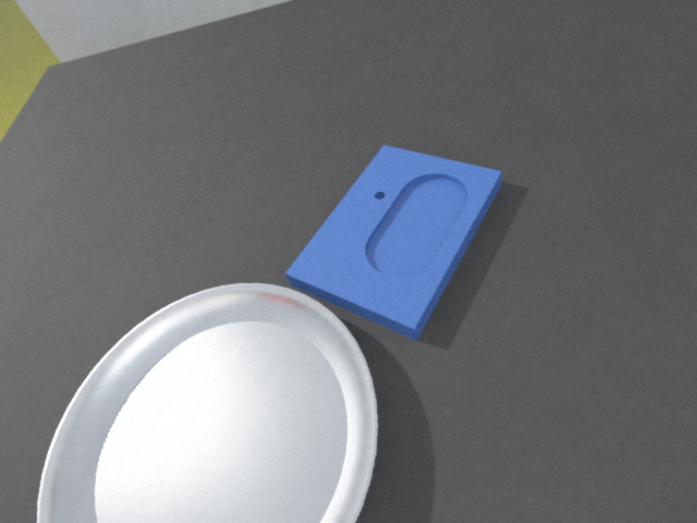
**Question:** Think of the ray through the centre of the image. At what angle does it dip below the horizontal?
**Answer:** ~51 degrees

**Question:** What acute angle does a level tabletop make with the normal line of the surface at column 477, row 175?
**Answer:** ~90 degrees

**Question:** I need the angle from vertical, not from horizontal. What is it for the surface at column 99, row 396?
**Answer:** ~47 degrees

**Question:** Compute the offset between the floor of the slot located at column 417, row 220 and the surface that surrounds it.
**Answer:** ~0.5cm

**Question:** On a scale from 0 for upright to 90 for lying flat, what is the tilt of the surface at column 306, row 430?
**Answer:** ~90 degrees

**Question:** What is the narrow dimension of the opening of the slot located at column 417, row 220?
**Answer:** ~4.8cm

